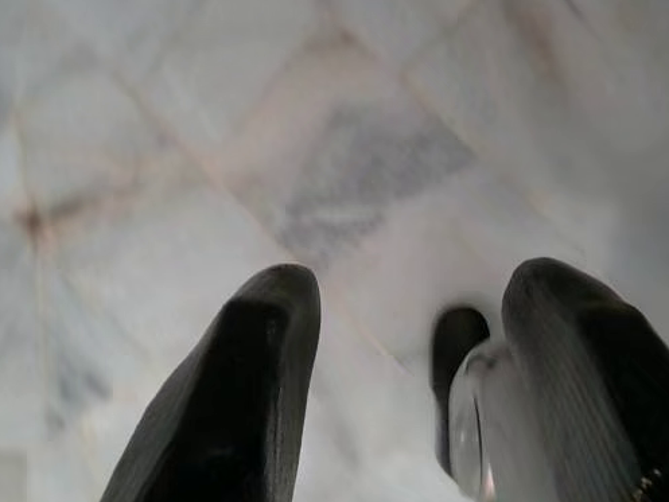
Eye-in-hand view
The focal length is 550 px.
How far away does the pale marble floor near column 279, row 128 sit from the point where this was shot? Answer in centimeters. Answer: The pale marble floor near column 279, row 128 sits about 70 cm away.
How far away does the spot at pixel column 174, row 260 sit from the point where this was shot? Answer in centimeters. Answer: The spot at pixel column 174, row 260 sits about 73 cm away.
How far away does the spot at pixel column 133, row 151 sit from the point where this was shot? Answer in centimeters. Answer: The spot at pixel column 133, row 151 sits about 75 cm away.
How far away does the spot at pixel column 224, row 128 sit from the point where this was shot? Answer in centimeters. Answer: The spot at pixel column 224, row 128 sits about 72 cm away.
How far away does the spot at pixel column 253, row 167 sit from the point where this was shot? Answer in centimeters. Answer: The spot at pixel column 253, row 167 sits about 71 cm away.
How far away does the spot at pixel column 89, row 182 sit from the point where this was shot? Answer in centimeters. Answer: The spot at pixel column 89, row 182 sits about 76 cm away.
